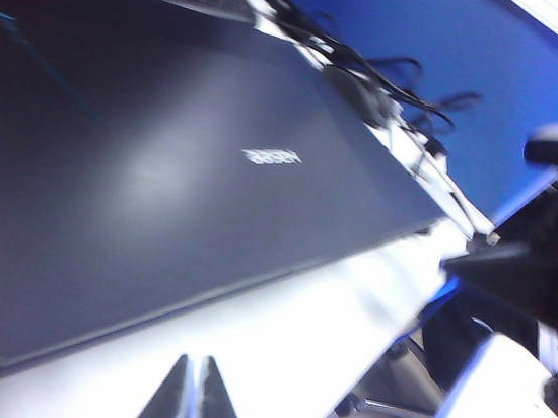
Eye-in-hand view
the black laptop at (161, 164) left or right of hand: left
